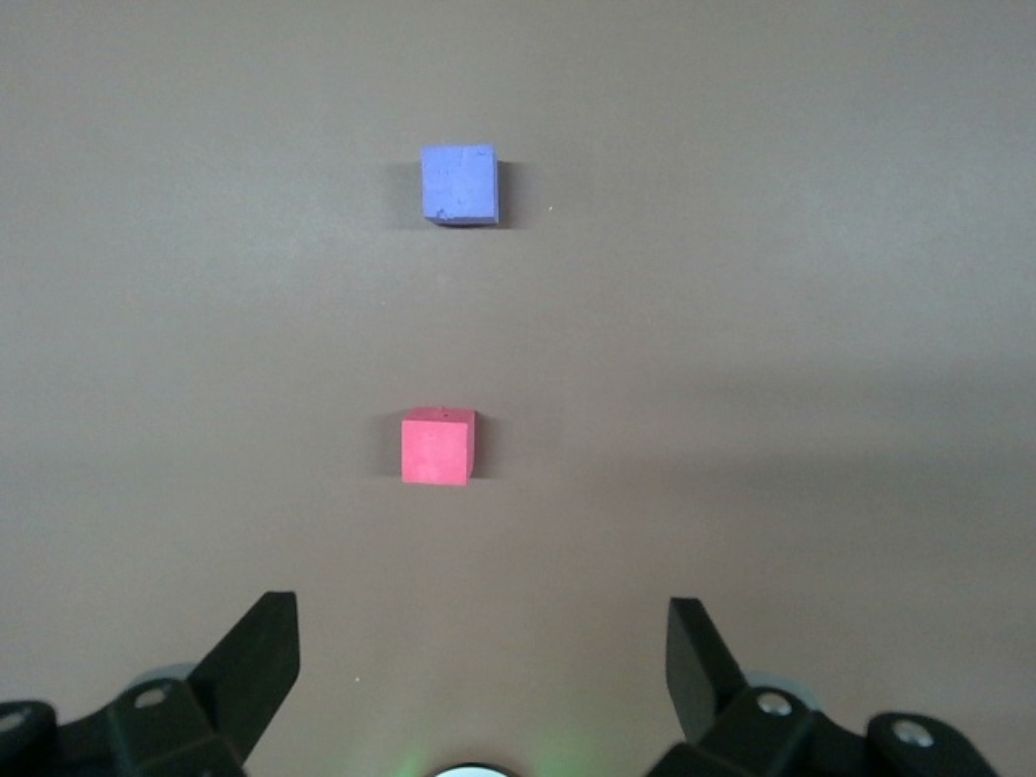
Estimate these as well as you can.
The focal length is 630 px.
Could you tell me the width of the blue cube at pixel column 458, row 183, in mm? About 62 mm.
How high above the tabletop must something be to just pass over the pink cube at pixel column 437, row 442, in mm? It reaches 60 mm.
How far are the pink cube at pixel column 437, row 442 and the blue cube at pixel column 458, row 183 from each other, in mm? 226 mm
